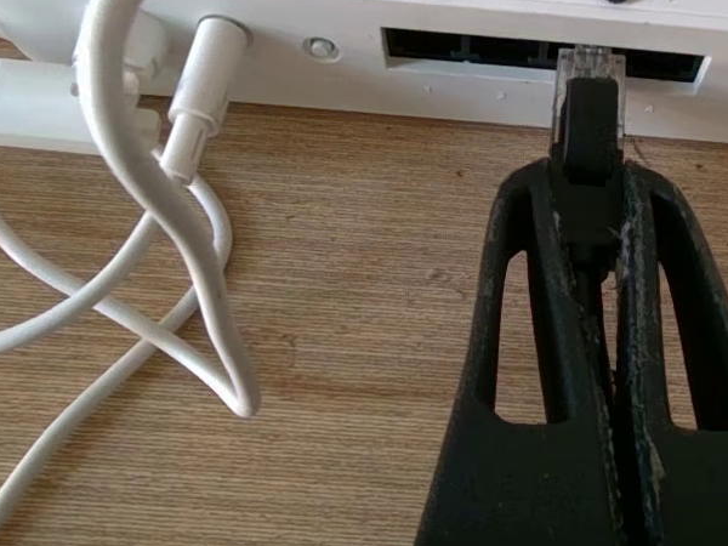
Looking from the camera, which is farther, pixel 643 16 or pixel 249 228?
pixel 249 228

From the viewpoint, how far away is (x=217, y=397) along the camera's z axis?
0.502 feet

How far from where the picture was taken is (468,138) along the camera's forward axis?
0.550 feet

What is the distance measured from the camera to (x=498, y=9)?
0.136 meters

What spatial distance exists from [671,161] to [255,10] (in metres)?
0.091

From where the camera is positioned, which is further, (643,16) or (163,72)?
(163,72)

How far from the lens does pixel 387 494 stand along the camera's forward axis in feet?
0.459

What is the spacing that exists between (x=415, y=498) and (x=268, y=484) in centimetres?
2.6

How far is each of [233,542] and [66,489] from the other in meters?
0.032

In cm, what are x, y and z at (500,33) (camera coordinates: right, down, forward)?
(2.6, -4.5, 14.2)

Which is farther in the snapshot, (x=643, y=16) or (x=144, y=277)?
(x=144, y=277)

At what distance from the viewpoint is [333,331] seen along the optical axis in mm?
154

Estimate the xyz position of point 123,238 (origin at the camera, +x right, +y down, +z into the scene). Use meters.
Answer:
(-0.047, -0.007, 0.169)

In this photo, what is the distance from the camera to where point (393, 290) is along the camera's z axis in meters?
0.155

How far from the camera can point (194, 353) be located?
0.148m

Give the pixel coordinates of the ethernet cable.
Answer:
(587, 126)

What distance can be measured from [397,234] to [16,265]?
0.249 ft

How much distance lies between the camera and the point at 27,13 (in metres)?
0.168
